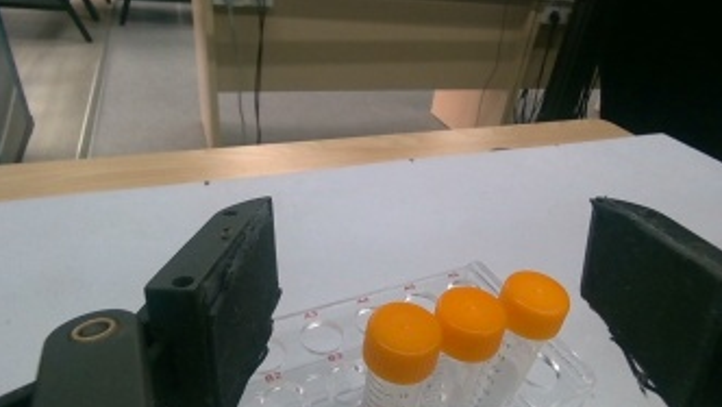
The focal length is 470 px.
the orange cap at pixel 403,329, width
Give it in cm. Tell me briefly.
I'd put it at 2.0 cm.
